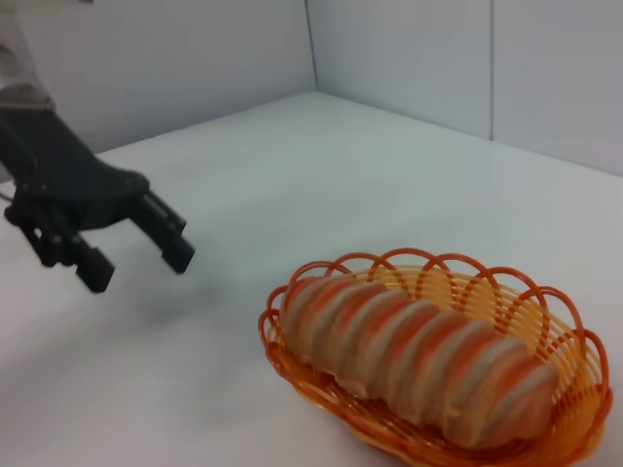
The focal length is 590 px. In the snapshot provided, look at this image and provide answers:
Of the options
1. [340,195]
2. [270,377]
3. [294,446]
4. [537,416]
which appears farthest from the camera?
[340,195]

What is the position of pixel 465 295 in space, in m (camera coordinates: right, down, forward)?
(0.086, 0.035, 0.345)

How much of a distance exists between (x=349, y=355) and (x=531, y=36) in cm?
40.9

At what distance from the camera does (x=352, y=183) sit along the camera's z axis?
607 millimetres

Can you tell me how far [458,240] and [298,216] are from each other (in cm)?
15.8

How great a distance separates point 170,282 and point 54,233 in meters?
0.141

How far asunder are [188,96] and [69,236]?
0.580 metres

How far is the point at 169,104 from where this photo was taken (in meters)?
0.882

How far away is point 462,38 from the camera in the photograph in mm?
643

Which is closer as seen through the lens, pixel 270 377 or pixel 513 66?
pixel 270 377

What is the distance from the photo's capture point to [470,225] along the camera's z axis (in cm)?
49.2

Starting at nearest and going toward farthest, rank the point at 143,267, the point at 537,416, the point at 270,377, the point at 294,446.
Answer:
the point at 537,416 → the point at 294,446 → the point at 270,377 → the point at 143,267

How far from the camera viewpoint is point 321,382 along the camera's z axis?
1.046 feet

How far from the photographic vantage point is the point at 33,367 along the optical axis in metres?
0.407

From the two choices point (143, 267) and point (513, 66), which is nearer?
point (143, 267)

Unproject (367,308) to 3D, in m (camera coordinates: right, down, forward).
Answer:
(0.025, 0.038, 0.300)

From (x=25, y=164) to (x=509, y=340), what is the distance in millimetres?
295

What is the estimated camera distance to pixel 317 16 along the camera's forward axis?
90.2 centimetres

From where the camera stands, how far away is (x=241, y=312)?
0.428 meters

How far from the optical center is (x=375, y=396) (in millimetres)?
294

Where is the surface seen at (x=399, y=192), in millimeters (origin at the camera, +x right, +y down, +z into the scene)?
(79, -42, 573)

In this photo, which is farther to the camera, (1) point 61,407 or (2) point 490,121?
(2) point 490,121

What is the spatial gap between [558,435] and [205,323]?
0.246m
